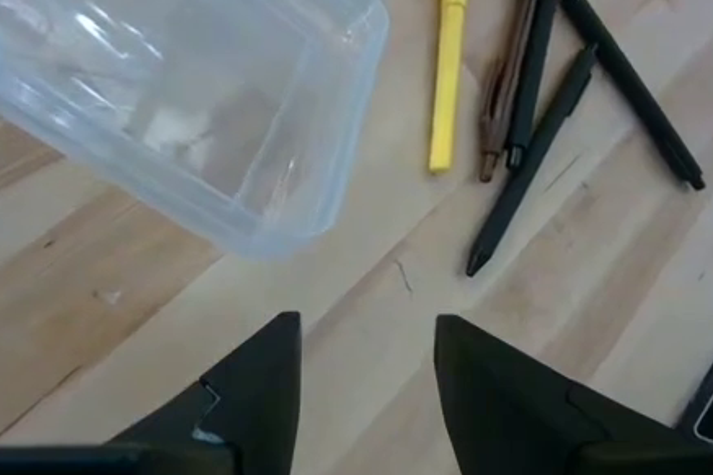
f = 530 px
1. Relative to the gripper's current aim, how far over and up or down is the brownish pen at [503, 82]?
right: 0.074 m; up: 0.042 m
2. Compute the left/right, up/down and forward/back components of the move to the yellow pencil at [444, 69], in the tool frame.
right: 0.044 m; up: 0.048 m; forward: 0.148 m
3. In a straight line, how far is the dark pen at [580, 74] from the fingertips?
approximately 0.223 m
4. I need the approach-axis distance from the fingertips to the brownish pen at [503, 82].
approximately 0.160 m
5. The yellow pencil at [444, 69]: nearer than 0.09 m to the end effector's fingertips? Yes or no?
no
